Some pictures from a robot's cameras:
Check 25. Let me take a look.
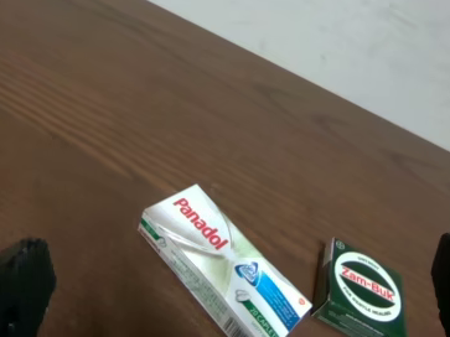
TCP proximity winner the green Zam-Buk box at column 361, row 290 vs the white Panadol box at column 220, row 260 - The white Panadol box.
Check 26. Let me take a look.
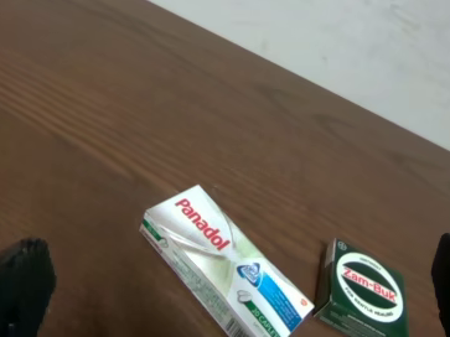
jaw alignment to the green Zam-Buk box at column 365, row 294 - 96 millimeters right, 173 millimeters down.
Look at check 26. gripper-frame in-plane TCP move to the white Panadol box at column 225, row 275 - 5 millimeters left, 131 millimeters down.
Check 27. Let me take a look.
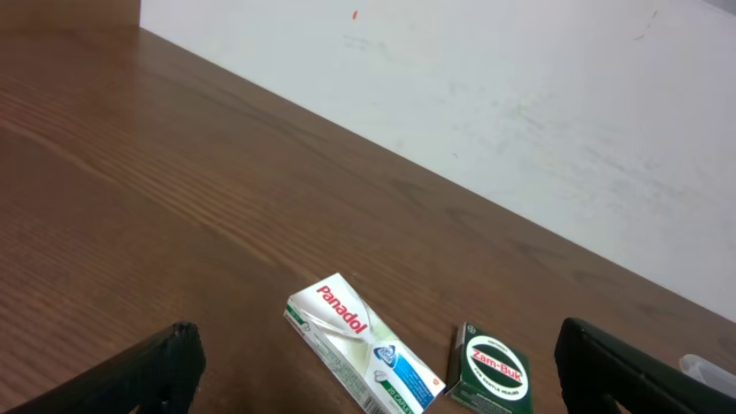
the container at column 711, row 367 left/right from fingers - 256 millimeters right.
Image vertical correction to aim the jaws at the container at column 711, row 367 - Down.
